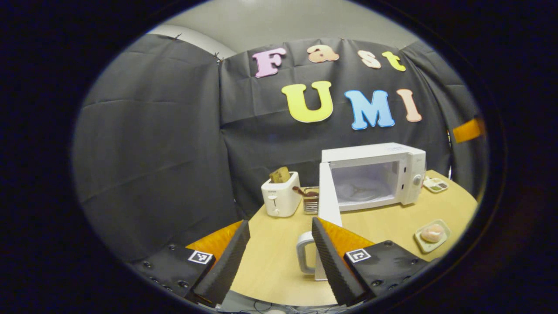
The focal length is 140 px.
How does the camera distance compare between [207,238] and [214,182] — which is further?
[214,182]

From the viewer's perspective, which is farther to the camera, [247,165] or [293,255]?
[247,165]

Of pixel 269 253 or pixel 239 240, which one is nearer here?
pixel 239 240

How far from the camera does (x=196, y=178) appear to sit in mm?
709

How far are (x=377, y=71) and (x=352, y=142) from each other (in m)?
0.744

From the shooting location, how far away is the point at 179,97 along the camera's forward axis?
24.30 inches

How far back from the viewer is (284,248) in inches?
14.92

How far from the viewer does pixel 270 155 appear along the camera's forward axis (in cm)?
93.1

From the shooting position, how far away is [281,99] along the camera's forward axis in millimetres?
880

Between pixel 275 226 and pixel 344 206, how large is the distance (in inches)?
11.91

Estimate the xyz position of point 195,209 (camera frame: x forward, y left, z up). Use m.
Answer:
(0.660, 0.487, -0.336)

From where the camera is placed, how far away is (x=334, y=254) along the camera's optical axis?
0.069 meters

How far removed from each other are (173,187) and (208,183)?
0.237 m

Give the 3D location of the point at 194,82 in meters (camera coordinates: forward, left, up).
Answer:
(0.702, 0.590, 0.612)

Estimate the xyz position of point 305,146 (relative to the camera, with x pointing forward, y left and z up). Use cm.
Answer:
(87.5, -17.3, 9.5)

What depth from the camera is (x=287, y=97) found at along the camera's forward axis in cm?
86.6

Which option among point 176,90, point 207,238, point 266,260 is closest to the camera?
point 207,238

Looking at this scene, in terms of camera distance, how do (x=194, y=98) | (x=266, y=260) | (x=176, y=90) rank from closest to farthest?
(x=266, y=260), (x=176, y=90), (x=194, y=98)

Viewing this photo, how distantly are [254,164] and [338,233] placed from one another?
0.886m

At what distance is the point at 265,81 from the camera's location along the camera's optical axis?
2.940 ft

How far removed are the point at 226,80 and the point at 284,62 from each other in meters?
0.502

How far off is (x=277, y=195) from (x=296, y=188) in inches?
3.89

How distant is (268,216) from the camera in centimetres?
60.6
